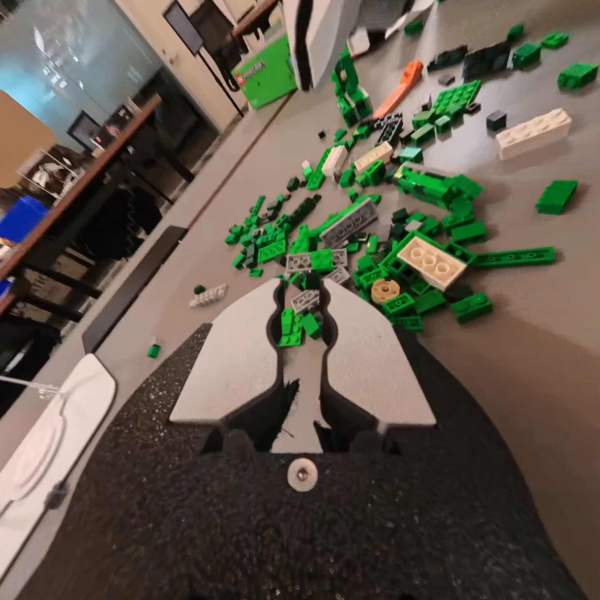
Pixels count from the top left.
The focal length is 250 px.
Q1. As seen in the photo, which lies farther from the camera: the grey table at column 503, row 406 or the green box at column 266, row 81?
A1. green box

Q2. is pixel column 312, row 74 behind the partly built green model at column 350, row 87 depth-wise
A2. Nope.

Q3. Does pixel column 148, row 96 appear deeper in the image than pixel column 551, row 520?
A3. Yep.

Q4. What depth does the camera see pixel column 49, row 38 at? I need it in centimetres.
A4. 244.0

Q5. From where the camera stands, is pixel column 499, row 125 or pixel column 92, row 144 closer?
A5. pixel column 499, row 125

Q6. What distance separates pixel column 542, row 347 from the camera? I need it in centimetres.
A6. 11.1

